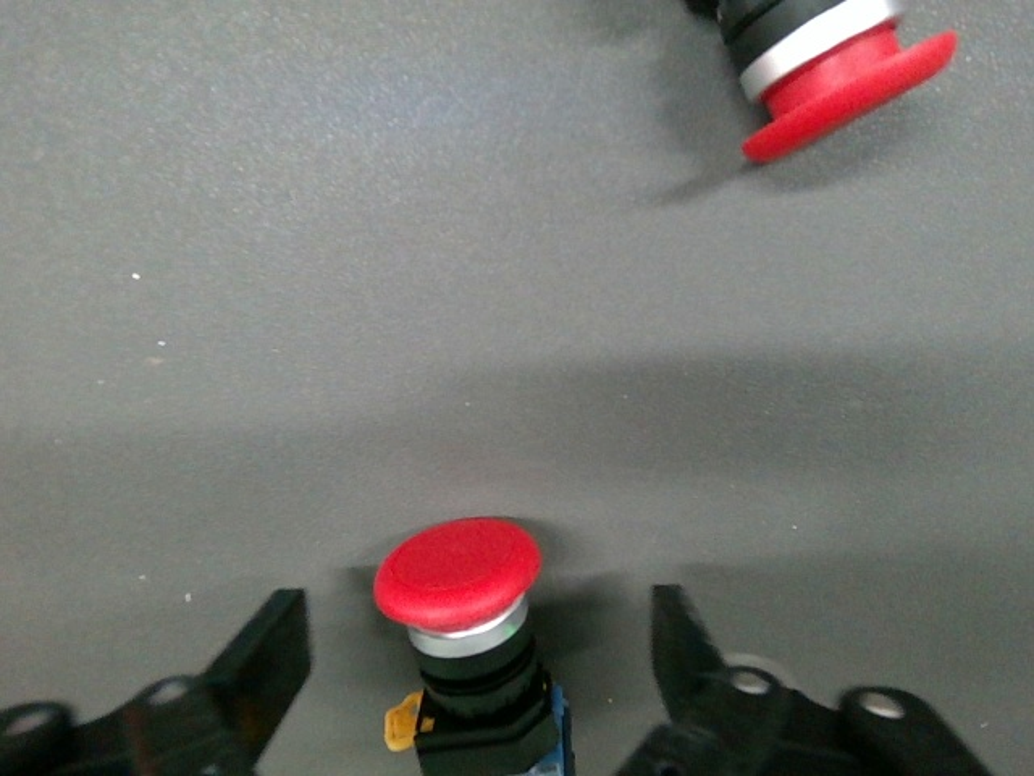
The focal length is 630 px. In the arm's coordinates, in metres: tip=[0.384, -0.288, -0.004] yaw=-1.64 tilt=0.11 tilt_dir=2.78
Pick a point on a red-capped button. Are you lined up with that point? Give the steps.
Red-capped button: pixel (461, 621)
Spot straight below the gripper: (482, 631)
Error right in the picture ≈ -0.001 m
Error up in the picture ≈ 0.021 m
Picture right, in the arm's axes = (cos(yaw), sin(yaw)) = (cos(-1.64), sin(-1.64)) = (-0.069, -0.998)
Picture up, in the arm's axes = (-sin(yaw), cos(yaw)) = (0.998, -0.069)
Move = error right × picture right + error up × picture up = -0.001 × (-0.069, -0.998) + 0.021 × (0.998, -0.069) = (0.021, 0.000) m
Target = tip + move = (0.384, -0.288) + (0.021, 0.000) = (0.405, -0.288) m
Distance to move = √(0.021² + 0.000²) = 0.021 m
Lined up (within 0.02 m)? 0.021 ≥ 0.02, so no
